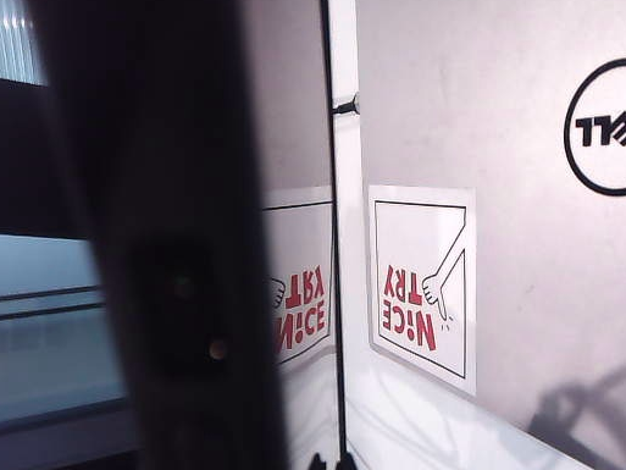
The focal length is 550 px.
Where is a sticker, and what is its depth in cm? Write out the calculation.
Position in the image: (424, 227)
Edges: (422, 188), (422, 368)
Span in the image = 368 - 188 = 180 px
Actual span ~ 8.9 cm
Depth = focal length * actual span / span in the image = 550 * 8.9 / 180 = 27.2 cm
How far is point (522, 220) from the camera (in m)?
0.206
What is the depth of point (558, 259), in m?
0.194
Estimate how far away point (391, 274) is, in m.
0.295
